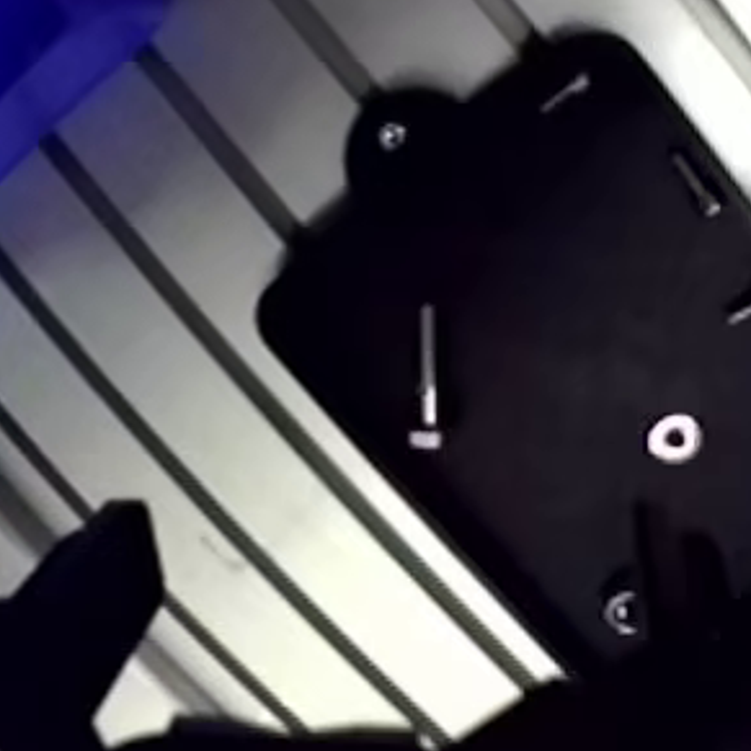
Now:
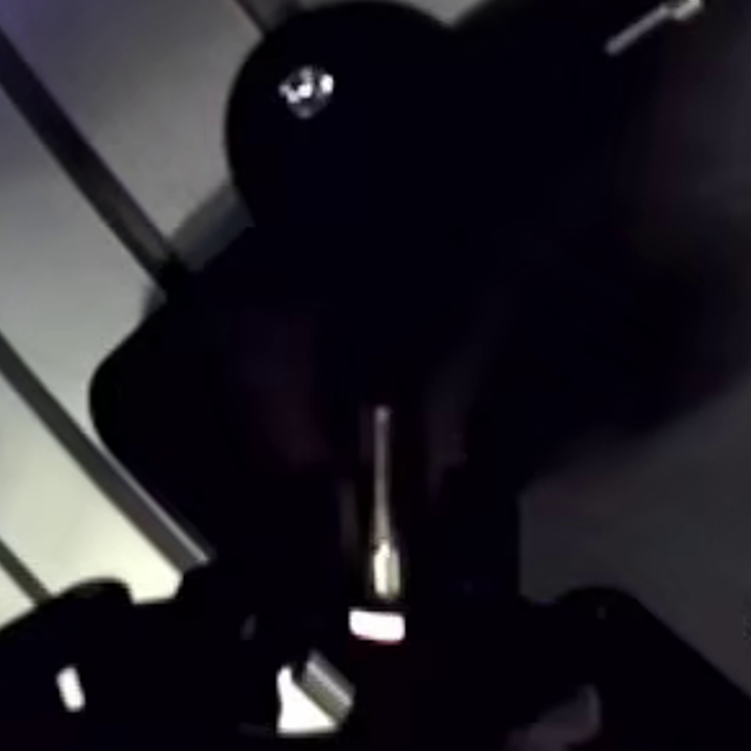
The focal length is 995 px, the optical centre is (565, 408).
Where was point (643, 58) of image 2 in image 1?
[560, 112]
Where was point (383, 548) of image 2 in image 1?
[428, 392]
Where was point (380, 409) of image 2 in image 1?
[426, 306]
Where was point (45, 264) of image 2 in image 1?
[218, 241]
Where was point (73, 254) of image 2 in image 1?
[238, 234]
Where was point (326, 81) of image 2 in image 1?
[401, 129]
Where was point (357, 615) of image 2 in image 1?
[413, 434]
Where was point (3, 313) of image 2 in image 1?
[186, 274]
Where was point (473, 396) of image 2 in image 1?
[478, 300]
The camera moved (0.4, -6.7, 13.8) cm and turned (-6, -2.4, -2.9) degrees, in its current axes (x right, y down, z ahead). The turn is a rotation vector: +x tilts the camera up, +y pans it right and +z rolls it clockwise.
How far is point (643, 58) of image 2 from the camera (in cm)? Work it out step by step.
Same point in image 1: (560, 112)
Lens distortion: too large to triangulate
Depth ≈ 14.4 cm
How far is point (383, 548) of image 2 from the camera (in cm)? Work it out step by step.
Same point in image 1: (428, 392)
Lens distortion: small
With the camera's turn undone = (428, 392) rotated by (6, 2.4, 2.9) degrees = (473, 282)
Disparity in y = 282 - 548 = -266 px
Pixels from centre = 282 - 408 = -126 px
Depth = (focal length * move down - pixels from centre * move ahead) / disparity = (995 * (-6.7) - (-126) * 13.8) / (-266) = (-6666.5 - (-1738.8)) / (-266) = -4927.7 / (-266) = 18.5 cm
